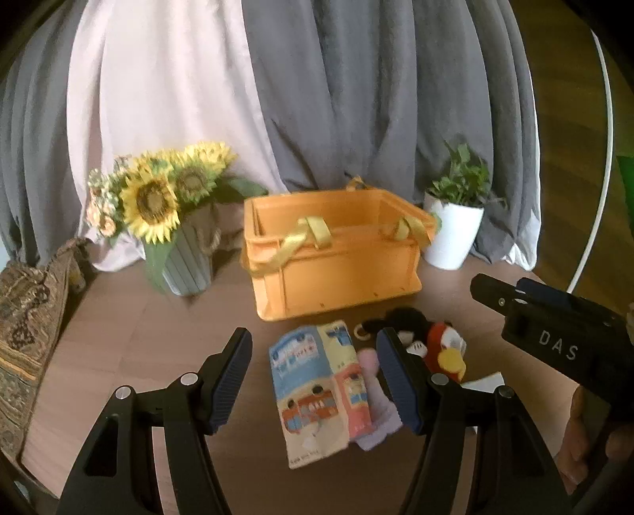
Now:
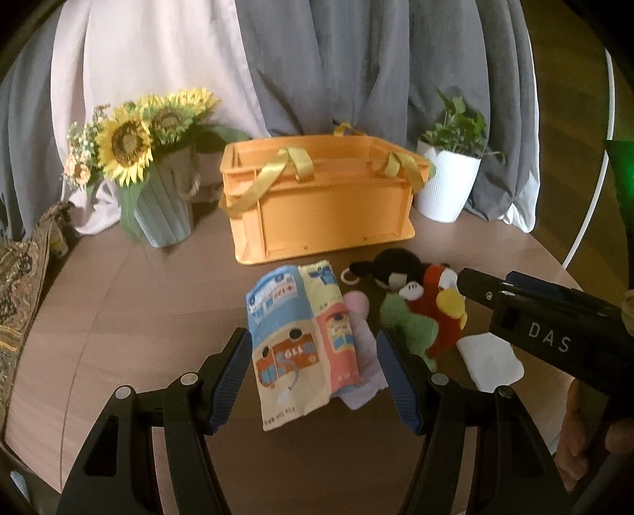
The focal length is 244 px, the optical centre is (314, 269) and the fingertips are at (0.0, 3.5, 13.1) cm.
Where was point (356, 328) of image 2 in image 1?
[369, 385]
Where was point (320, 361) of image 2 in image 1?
[339, 413]
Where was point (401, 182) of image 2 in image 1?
[410, 243]
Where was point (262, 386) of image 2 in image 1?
[288, 432]
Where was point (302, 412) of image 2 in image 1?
[324, 454]
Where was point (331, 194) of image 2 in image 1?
[346, 258]
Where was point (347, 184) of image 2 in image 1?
[361, 248]
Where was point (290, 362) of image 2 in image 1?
[313, 414]
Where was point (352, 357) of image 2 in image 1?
[366, 411]
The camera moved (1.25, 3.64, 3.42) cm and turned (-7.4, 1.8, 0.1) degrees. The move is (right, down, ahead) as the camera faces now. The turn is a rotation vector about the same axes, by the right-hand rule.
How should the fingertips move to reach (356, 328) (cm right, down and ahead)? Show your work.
Same point in image 1: (369, 385)
Lens distortion: too large to triangulate
Depth: about 19.8 cm
Right of the camera = (x - centre x) * depth / focal length = (356 - 314) * 19.8 / 244 = 3.4 cm
Down from the camera = (y - centre y) * depth / focal length = (328 - 269) * 19.8 / 244 = 4.8 cm
From the fingertips = (right, down, depth) - fingertips = (3.4, 4.8, 19.8) - (0.0, 3.5, 13.1) = (3.4, 1.3, 6.7) cm
Between the fingers? no
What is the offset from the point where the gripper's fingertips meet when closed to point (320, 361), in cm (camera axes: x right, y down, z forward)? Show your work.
Same point in image 1: (339, 413)
Lens distortion: too large to triangulate
Depth: about 17.7 cm
Right of the camera: about 0.5 cm
Down from the camera: about 7.0 cm
From the fingertips = (right, down, depth) - fingertips = (0.5, 7.0, 17.7) - (0.0, 3.5, 13.1) = (0.5, 3.5, 4.6) cm
Between the fingers? no
